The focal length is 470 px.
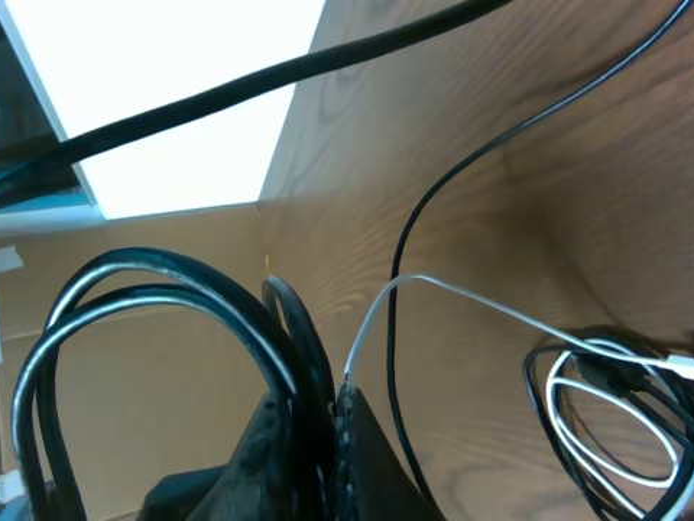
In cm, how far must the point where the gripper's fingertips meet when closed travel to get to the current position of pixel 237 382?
95.5

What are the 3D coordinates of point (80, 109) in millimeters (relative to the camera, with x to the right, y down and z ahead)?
(-389, -221, 646)

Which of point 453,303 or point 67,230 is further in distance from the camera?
point 67,230

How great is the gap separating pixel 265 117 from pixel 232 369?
53.6 centimetres

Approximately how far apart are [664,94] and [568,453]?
219 mm

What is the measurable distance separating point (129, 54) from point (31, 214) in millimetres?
589

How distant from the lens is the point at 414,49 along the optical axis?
1.333ft

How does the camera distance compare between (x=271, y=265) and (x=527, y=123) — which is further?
(x=271, y=265)

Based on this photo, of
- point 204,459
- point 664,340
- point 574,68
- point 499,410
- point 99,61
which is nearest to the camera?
point 664,340

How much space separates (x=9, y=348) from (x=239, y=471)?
3.489 feet

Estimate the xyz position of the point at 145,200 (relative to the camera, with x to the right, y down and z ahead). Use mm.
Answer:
(-436, -130, 976)

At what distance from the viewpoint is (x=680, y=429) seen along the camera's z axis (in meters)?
0.247

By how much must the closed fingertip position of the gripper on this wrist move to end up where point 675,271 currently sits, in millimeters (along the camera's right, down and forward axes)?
(165, -29, 143)

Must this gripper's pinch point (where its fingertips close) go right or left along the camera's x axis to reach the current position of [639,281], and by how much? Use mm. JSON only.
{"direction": "right", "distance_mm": 159}

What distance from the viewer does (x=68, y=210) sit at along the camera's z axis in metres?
0.982

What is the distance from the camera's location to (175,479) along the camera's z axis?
267mm

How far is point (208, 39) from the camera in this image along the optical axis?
1.880 ft

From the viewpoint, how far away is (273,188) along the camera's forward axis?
937 mm

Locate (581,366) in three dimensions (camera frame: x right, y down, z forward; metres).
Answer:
(0.137, 0.062, 0.289)

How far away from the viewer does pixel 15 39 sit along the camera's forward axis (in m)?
0.507

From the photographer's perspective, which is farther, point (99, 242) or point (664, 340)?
point (99, 242)

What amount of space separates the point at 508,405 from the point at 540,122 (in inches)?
8.17

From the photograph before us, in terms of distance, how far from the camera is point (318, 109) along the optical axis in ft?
2.105

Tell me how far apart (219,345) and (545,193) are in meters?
0.839

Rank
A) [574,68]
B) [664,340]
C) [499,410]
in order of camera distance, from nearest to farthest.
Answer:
[664,340] → [574,68] → [499,410]

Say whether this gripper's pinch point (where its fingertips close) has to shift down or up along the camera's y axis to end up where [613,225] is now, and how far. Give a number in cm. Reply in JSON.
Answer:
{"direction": "up", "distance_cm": 5.3}

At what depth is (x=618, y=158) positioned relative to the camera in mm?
255
